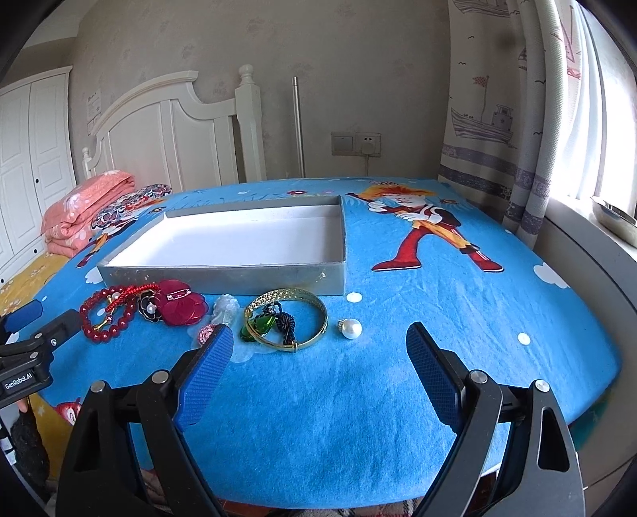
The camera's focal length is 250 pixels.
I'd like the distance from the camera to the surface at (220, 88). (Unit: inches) 30.2 in.
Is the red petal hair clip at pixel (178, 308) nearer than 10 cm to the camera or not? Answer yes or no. No.
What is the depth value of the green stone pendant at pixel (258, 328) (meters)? 0.164 m.
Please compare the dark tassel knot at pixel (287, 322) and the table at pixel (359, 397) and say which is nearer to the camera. The table.
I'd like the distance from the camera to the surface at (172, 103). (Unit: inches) 30.8 in.
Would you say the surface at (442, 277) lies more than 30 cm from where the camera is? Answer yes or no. No.
